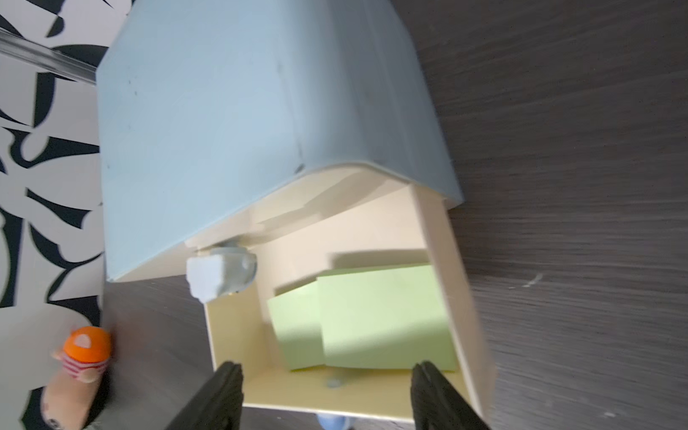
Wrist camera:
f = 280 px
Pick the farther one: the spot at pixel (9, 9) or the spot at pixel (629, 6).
the spot at pixel (9, 9)
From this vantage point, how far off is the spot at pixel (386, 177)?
4.1 inches
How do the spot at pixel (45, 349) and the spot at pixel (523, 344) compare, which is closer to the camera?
the spot at pixel (523, 344)
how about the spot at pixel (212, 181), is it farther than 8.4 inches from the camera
no
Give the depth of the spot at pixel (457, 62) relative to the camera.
8.6 inches
